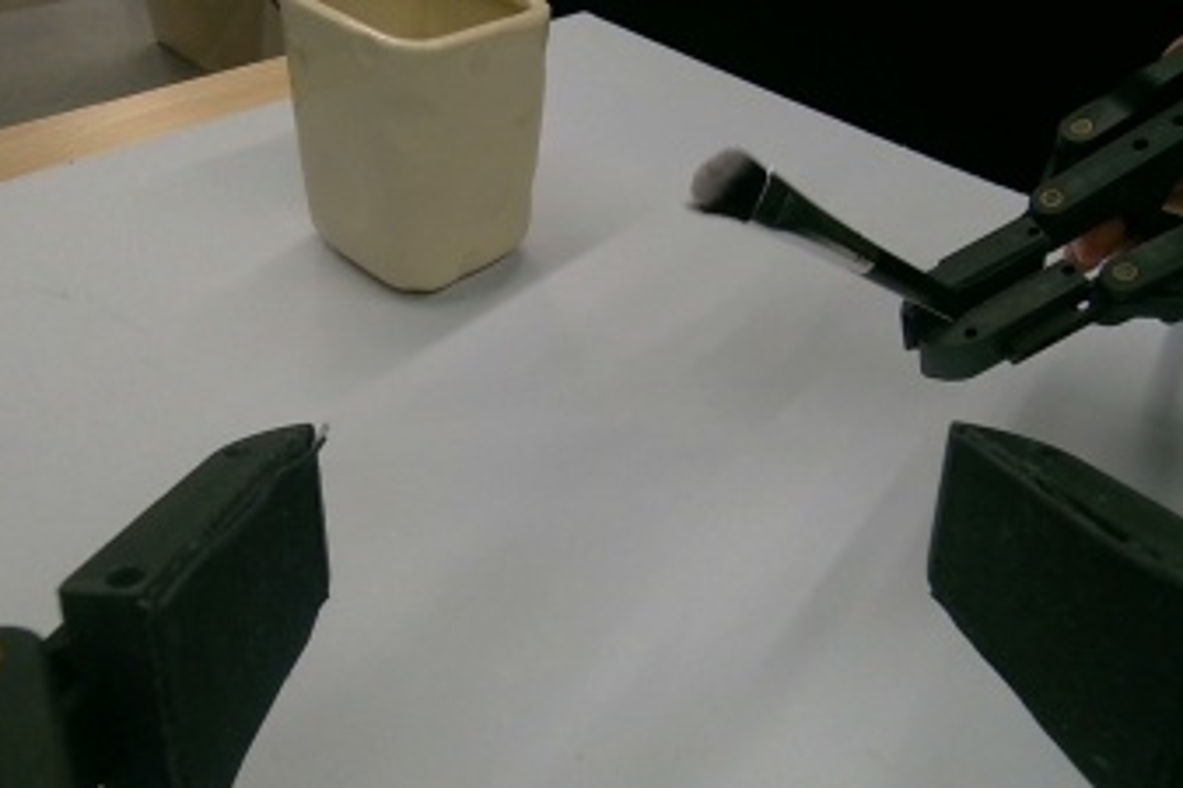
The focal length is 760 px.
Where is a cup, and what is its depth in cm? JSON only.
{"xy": [418, 71], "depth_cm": 25.1}
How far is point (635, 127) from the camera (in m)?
0.466
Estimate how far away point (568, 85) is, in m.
0.501
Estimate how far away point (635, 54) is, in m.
0.556
